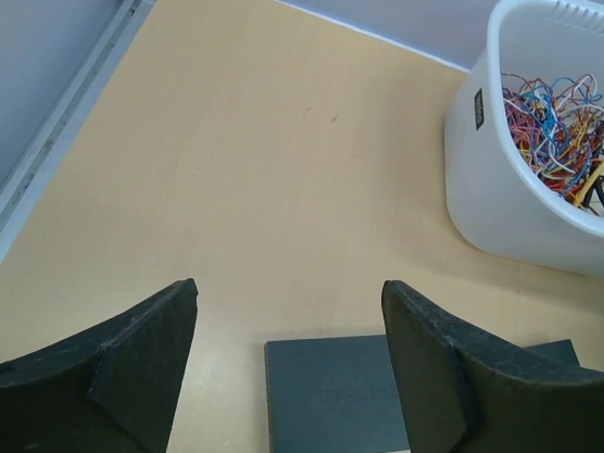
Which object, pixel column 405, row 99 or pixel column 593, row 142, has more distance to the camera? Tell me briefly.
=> Pixel column 405, row 99 is the more distant one.
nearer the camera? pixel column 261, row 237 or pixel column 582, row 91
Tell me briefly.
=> Pixel column 261, row 237, it seems.
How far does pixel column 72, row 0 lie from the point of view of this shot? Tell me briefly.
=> Approximately 0.458 m.
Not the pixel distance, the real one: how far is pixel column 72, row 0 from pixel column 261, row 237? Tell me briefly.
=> Straight line: 0.324 m.
